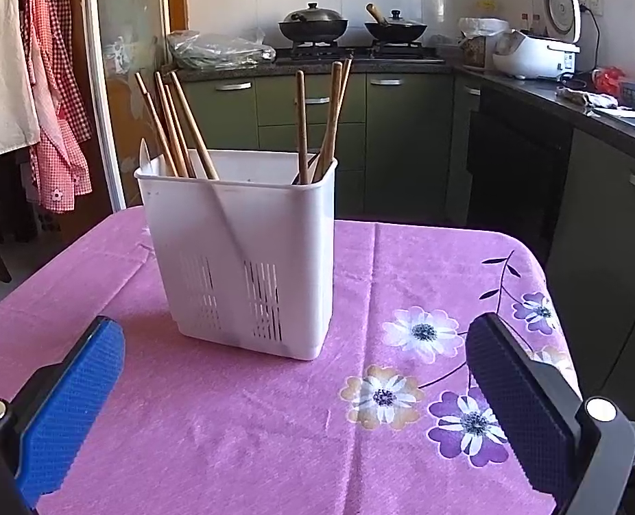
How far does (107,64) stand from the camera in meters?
1.162

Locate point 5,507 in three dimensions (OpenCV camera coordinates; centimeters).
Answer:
(-4.7, 4.2, 4.4)

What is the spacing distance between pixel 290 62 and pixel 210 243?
158.8 centimetres

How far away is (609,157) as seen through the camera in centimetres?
76.5

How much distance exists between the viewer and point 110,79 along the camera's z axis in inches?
47.25

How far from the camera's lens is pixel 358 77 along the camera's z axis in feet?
5.415

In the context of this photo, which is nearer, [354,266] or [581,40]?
[354,266]

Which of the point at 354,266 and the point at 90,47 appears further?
the point at 90,47

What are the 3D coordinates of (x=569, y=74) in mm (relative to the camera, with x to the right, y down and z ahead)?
(957, -641, 1263)

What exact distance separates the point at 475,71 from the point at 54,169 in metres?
1.575

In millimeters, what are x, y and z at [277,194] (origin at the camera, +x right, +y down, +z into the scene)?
(-25, -39, 261)

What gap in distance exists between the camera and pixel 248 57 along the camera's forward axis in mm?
1692

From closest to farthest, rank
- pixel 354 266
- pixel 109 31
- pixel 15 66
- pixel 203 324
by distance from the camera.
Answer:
pixel 203 324, pixel 354 266, pixel 15 66, pixel 109 31

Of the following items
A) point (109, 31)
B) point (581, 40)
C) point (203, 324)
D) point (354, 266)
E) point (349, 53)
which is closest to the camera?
point (203, 324)

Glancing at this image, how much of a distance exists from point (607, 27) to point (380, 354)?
170.1cm

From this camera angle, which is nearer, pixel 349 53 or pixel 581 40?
pixel 581 40

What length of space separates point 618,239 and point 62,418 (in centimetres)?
100.8

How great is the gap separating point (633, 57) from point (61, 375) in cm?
176.9

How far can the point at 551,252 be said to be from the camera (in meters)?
1.076

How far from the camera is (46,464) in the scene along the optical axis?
67 mm

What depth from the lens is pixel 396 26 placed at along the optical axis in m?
1.694

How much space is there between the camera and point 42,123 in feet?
3.354

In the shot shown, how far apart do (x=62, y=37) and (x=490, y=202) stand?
156.4 cm
